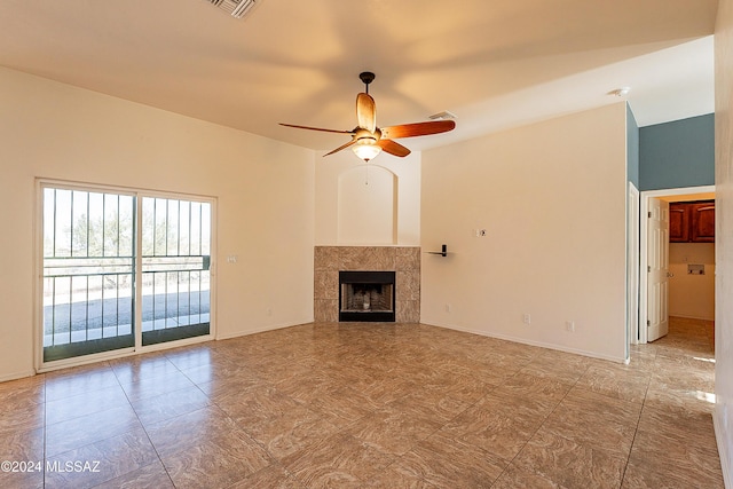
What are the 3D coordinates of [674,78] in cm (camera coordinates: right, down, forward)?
(318, -172, 342)

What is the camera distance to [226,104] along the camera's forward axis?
4105 millimetres

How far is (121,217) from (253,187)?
1779 mm

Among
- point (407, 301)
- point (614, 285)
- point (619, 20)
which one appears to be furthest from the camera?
point (407, 301)

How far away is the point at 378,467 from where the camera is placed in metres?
2.07

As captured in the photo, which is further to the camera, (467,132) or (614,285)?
(467,132)

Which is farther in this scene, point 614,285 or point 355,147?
point 614,285

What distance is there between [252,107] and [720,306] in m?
4.85

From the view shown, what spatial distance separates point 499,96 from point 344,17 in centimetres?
215

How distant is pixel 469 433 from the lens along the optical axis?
8.04 feet

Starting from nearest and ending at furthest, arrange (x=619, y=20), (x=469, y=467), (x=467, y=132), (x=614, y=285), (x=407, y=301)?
(x=469, y=467), (x=619, y=20), (x=614, y=285), (x=467, y=132), (x=407, y=301)

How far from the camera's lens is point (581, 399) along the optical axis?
302 cm

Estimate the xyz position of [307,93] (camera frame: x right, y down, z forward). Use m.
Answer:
(-0.67, -1.72, 3.74)

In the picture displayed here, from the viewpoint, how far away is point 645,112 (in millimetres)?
4297

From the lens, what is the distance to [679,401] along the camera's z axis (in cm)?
299

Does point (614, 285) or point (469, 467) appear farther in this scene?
point (614, 285)

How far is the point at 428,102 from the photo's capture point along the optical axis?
3984mm

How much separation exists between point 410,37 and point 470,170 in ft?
9.88

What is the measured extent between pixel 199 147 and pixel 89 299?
2354 mm

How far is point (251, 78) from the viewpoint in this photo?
11.3 ft

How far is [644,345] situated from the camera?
4750mm

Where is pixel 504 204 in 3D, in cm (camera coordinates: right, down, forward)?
(209, -61, 499)

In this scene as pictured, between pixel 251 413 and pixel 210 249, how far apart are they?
9.28 feet
